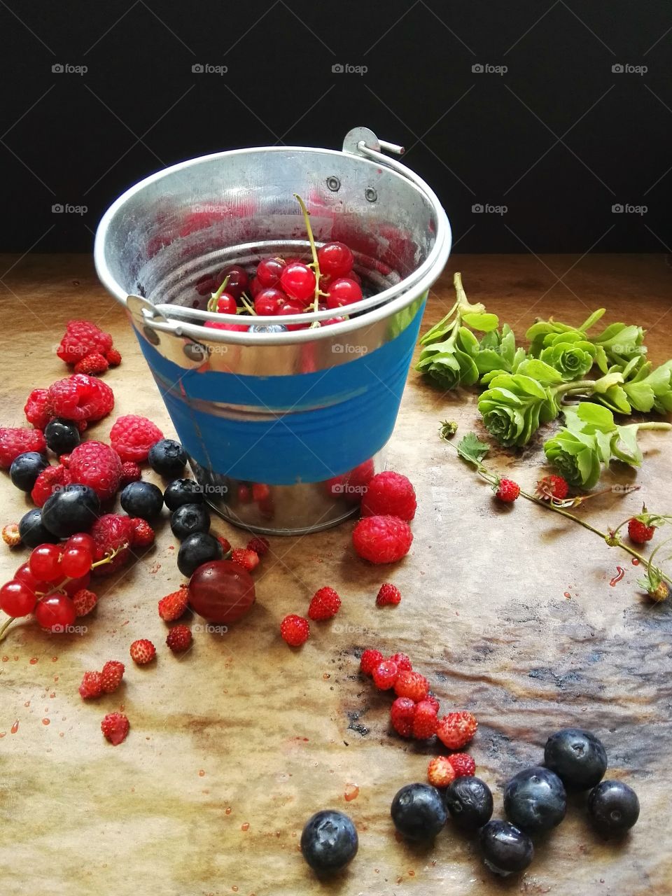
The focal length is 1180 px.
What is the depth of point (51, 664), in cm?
30.7
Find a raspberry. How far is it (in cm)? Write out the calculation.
Location: (80, 397)
Edge pixels: (47, 396), (114, 400)
Span in pixels = sqrt((114 - 47)^2 + (400 - 396)^2) = 67 px
True span ≈ 2.0 cm
Distance from the camera = focal length * true span / span in pixels = 1180 * 2.0 / 67 = 35.2 cm
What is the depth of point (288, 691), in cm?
30.1
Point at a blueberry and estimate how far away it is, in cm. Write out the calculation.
Location: (535, 799)
Edge pixels: (528, 768), (542, 829)
Span in pixels = sqrt((542 - 528)^2 + (829 - 768)^2) = 63 px
True span ≈ 1.4 cm
Distance from the camera = focal length * true span / span in pixels = 1180 * 1.4 / 63 = 26.2 cm
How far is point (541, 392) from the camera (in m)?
0.356
